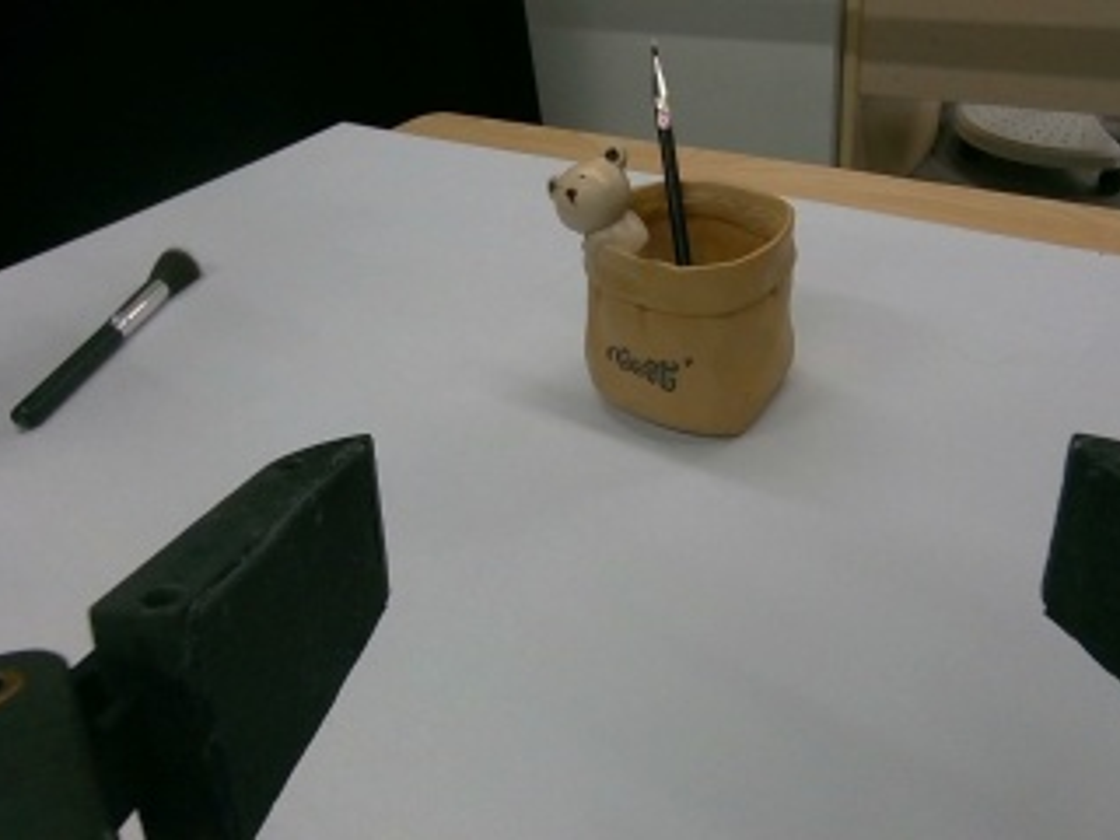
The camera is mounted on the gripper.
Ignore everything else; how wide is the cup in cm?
7.4 centimeters.

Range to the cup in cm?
26.5 centimeters.

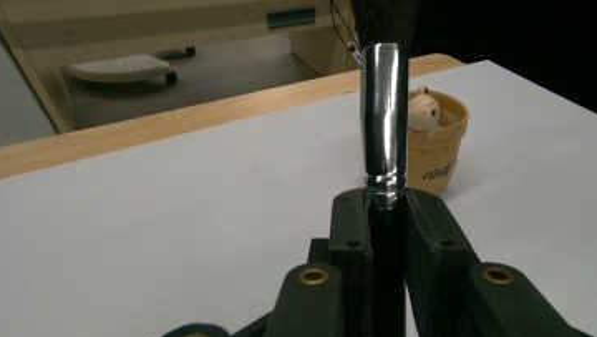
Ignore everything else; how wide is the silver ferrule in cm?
1.1 centimeters.

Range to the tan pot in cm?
29.3 centimeters.

